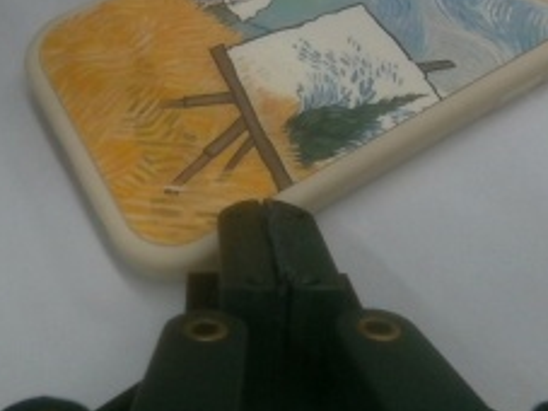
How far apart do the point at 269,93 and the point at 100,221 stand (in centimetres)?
4.8

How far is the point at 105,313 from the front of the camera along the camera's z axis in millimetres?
108

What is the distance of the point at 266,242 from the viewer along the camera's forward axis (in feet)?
0.269

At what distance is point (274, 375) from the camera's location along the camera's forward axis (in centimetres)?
7.2

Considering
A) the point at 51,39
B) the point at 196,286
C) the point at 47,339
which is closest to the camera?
the point at 196,286

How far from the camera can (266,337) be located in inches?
2.80

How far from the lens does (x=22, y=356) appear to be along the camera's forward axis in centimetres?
10.3

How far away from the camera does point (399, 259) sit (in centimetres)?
11.4

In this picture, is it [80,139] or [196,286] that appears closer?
[196,286]

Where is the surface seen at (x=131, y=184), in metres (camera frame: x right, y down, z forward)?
(-0.031, -0.004, 0.110)

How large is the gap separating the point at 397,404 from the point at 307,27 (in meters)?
0.097

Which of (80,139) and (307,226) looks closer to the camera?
(307,226)

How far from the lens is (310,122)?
117 mm

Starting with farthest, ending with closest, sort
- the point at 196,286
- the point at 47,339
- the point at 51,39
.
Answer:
the point at 51,39, the point at 47,339, the point at 196,286

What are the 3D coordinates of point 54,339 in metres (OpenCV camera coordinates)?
(-0.046, 0.028, 0.105)

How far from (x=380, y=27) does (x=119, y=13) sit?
0.213ft

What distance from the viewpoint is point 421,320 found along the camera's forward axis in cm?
10.9

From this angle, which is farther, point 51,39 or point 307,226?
point 51,39

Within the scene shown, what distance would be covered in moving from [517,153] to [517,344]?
44mm

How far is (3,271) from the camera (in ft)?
0.363

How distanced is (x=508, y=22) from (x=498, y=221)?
0.161ft

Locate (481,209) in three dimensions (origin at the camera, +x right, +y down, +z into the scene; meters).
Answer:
(0.045, 0.001, 0.120)

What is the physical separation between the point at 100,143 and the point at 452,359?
85 mm
